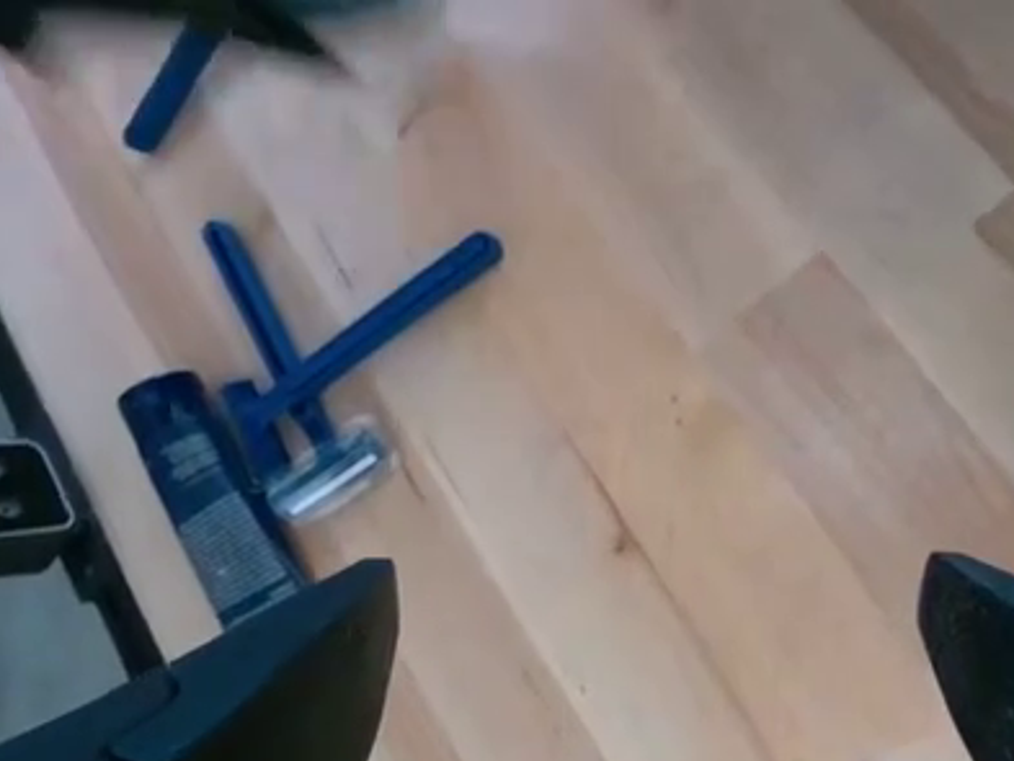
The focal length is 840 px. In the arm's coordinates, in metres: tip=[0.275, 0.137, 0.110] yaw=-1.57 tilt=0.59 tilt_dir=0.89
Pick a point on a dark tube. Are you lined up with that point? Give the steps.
Dark tube: at (202, 496)
Spot straight below the gripper: (855, 536)
Gap right in the picture ≈ -0.206 m
Gap up in the picture ≈ 0.007 m
Picture right, in the arm's axes = (cos(yaw), sin(yaw)) = (cos(-1.57), sin(-1.57)) = (0.001, -1.000)
Picture up, in the arm's axes = (-sin(yaw), cos(yaw)) = (1.000, 0.001)
Move = gap right × picture right + gap up × picture up = -0.206 × (0.001, -1.000) + 0.007 × (1.000, 0.001) = (0.007, 0.206) m
Target = tip + move = (0.275, 0.137) + (0.007, 0.206) = (0.282, 0.343) m
Distance to move = √(0.007² + 0.206²) = 0.206 m
Lined up (within 0.02 m)? 0.206 ≥ 0.02, so no
